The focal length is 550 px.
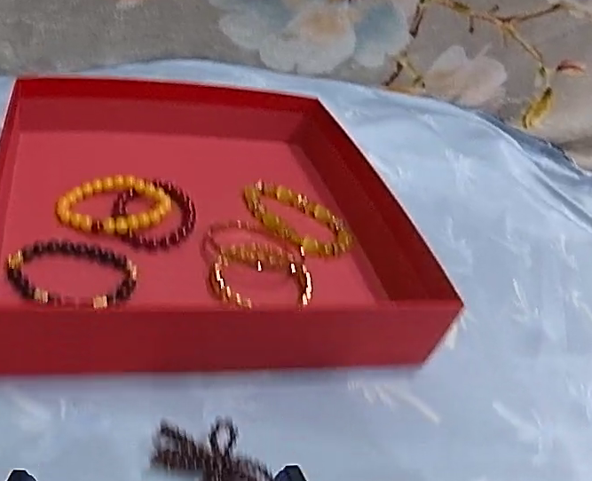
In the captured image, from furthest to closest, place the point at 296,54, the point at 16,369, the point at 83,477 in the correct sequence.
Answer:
1. the point at 296,54
2. the point at 16,369
3. the point at 83,477

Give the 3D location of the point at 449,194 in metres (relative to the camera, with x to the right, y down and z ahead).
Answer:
(0.142, -0.045, 0.489)

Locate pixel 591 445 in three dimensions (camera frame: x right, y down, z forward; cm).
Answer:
(19.8, 11.5, 29.7)

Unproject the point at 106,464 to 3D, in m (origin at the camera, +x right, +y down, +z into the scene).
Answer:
(-0.073, 0.089, 0.194)

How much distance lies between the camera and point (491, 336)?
34.8 centimetres

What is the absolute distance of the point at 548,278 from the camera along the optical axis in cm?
44.8

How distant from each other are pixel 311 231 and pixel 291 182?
60 mm

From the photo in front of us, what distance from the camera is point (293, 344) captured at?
0.829ft

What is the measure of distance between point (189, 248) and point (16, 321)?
141mm

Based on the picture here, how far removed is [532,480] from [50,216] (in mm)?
320

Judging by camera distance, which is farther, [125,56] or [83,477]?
[125,56]

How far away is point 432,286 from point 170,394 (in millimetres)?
159

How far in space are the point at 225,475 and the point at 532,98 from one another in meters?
0.655

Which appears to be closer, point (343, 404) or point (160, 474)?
point (160, 474)

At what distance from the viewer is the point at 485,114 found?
2.203 ft

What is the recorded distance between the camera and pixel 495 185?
0.518m

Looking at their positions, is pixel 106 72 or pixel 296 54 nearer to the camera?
pixel 106 72

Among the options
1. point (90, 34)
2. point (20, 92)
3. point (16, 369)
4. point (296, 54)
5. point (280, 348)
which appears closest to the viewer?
point (16, 369)

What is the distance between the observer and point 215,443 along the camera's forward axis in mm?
213

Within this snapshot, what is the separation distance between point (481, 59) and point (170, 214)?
467 mm

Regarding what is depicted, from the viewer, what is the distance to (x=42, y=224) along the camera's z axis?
0.302 meters

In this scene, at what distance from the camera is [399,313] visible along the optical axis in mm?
263

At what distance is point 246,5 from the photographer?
519 millimetres
